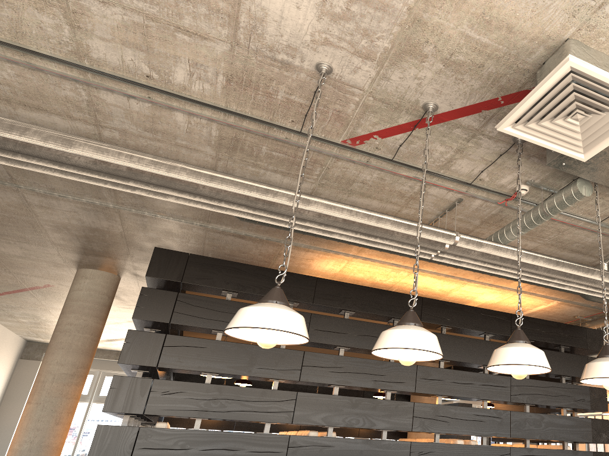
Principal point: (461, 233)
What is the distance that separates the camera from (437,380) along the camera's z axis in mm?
5463

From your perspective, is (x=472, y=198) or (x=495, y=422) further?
(x=495, y=422)

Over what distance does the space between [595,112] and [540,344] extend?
14.7 feet

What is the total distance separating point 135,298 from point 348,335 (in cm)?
469

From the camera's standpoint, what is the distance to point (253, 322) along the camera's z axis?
204cm

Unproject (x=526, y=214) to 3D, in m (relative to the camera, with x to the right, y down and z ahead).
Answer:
(0.53, -0.15, 4.03)

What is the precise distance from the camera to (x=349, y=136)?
136 inches

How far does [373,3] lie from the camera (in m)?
2.40

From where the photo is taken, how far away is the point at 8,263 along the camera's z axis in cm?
642

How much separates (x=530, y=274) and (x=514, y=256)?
546 mm

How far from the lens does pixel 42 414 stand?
5.76m

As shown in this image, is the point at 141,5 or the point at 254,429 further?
the point at 254,429

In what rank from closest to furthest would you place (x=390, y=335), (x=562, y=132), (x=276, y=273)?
(x=390, y=335) → (x=562, y=132) → (x=276, y=273)

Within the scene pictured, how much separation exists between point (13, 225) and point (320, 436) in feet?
12.9

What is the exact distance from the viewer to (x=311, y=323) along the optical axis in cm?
503

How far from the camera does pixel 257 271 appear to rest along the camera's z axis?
4949mm

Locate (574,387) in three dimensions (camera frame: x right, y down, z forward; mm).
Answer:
(1449, 1969, 6296)

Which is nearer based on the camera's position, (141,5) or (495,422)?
(141,5)

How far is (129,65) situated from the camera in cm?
288

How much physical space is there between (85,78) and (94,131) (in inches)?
25.7

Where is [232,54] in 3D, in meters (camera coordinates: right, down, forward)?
(-1.28, -1.00, 2.76)

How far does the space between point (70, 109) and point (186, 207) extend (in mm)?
1447

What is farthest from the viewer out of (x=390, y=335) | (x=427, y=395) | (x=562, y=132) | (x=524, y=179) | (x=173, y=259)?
(x=427, y=395)
